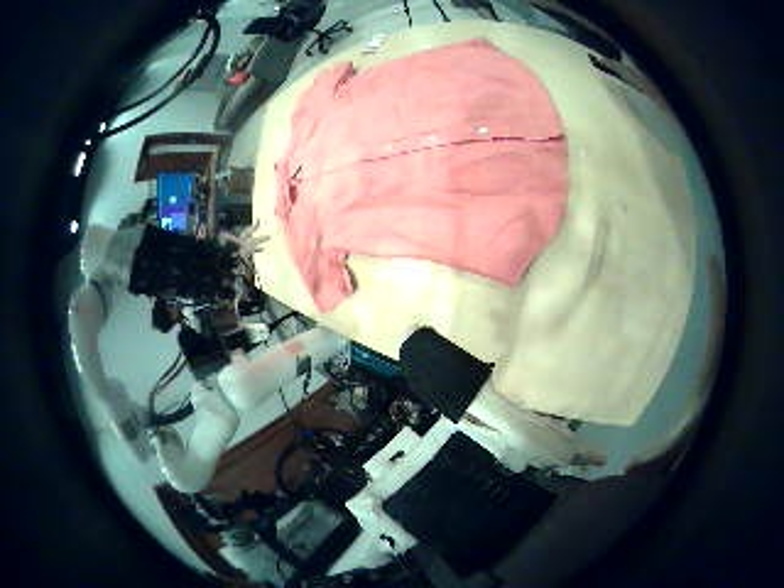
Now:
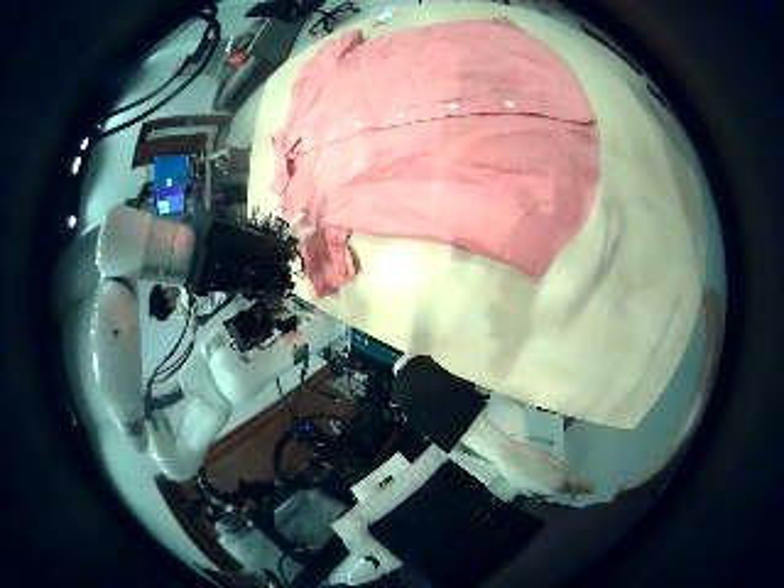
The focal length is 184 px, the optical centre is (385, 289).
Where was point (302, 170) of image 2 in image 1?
[303, 196]
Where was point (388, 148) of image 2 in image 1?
[379, 177]
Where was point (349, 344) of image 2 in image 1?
[349, 357]
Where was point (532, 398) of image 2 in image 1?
[528, 400]
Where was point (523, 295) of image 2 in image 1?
[503, 304]
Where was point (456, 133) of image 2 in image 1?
[438, 162]
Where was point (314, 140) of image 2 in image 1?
[314, 170]
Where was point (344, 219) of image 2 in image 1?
[341, 241]
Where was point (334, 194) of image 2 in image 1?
[332, 220]
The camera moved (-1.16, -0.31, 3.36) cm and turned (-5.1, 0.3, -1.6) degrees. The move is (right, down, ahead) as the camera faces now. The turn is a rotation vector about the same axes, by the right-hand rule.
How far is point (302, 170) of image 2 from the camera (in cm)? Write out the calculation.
Match in image 1: (303, 196)
Lens distortion: too large to triangulate
Depth by eye ≈ 34.4 cm
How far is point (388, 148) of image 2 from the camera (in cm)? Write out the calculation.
Match in image 1: (379, 177)
Lens distortion: too large to triangulate
Depth by eye ≈ 24.3 cm
